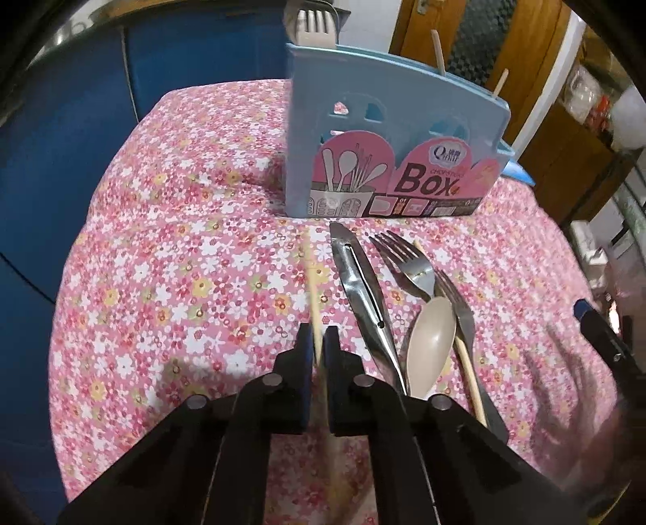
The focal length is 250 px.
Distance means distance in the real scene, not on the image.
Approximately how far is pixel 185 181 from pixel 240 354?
0.493 ft

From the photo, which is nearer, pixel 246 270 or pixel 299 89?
pixel 299 89

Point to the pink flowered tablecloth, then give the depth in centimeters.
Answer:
(182, 283), 12.9 centimeters

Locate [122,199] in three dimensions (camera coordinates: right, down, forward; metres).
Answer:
(-0.177, -0.062, 0.162)

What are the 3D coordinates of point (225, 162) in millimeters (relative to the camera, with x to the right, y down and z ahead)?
(-82, -92, 186)

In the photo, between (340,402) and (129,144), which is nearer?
(340,402)

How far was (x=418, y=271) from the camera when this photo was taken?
14.5 cm

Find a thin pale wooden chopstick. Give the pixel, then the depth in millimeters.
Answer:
[313,291], 136 millimeters

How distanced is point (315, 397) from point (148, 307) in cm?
10.5

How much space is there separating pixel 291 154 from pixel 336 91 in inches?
1.90

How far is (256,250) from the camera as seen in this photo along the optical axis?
0.147 meters

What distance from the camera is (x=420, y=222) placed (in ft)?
0.590

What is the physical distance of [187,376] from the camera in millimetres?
104

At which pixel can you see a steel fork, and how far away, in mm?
(408, 263), 149 mm

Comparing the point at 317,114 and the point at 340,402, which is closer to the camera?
the point at 340,402

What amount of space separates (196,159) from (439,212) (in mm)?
214

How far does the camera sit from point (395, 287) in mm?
147

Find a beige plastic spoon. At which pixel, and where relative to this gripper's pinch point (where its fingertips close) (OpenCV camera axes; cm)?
(430,343), offset (5.8, 0.5, -1.1)

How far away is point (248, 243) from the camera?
150 millimetres

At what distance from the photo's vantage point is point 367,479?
0.088 meters

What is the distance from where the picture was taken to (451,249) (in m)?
0.170
